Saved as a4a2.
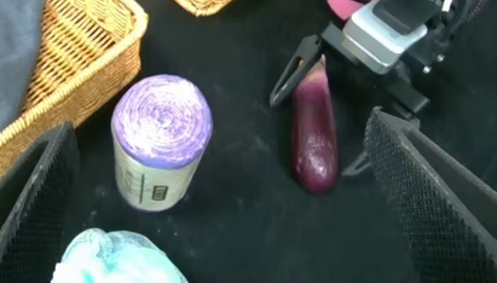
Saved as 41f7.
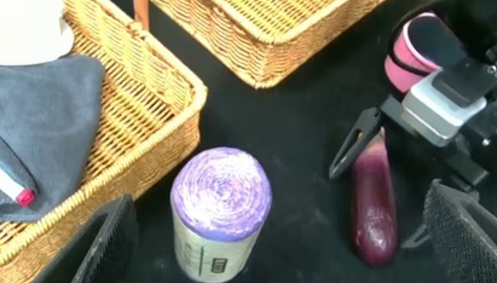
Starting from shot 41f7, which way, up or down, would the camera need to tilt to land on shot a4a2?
down
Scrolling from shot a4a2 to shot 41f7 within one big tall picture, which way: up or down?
up
